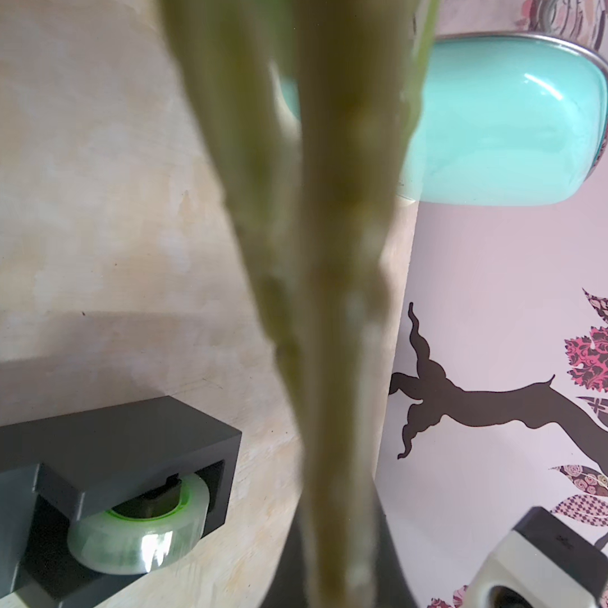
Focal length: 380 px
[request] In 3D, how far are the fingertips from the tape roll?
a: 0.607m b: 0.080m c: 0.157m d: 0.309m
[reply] b
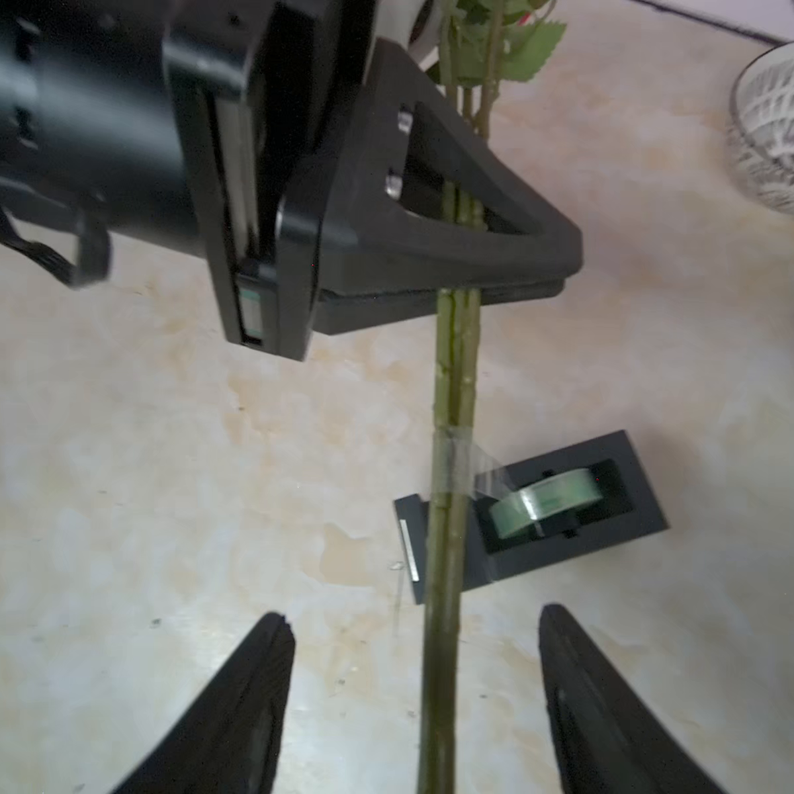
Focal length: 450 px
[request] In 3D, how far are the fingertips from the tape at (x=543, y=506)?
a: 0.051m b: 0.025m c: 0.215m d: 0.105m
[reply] d
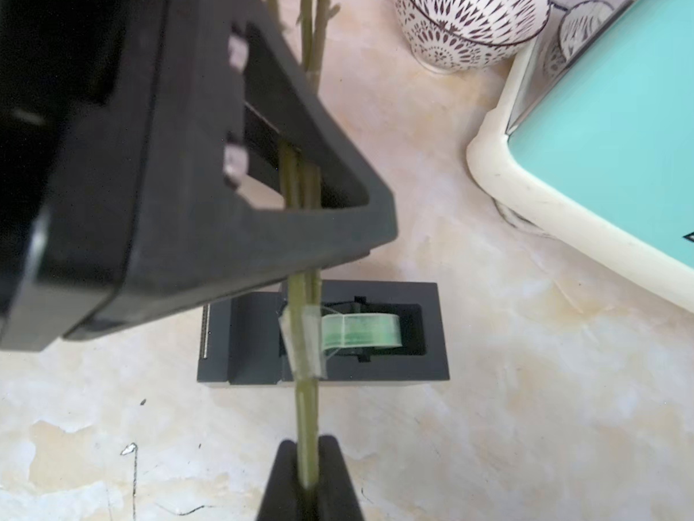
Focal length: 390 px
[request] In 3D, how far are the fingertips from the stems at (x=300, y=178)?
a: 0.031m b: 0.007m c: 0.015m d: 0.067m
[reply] d
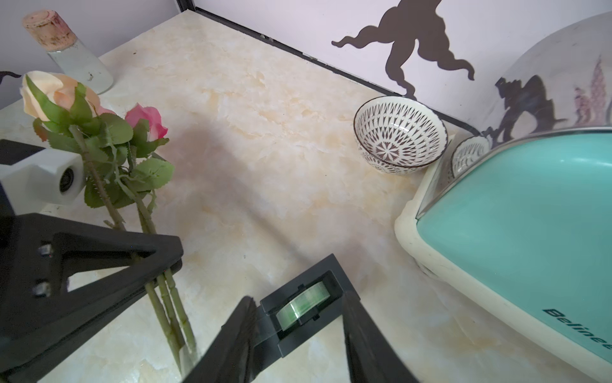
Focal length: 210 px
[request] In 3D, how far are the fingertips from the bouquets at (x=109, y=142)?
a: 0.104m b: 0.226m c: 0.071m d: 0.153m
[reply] b
